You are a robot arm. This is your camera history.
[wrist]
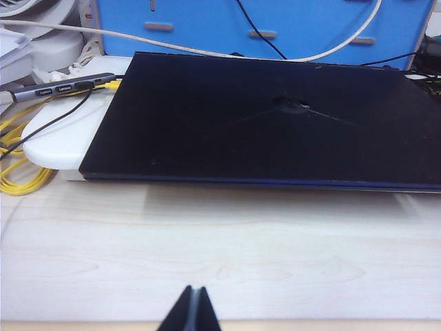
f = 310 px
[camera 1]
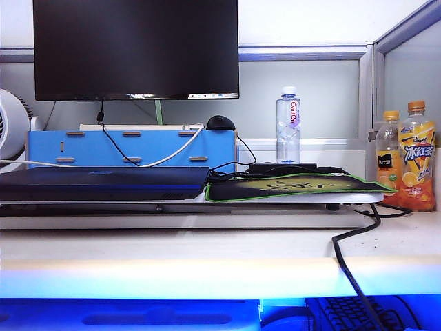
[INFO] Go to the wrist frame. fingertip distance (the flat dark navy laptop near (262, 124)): 0.216 metres
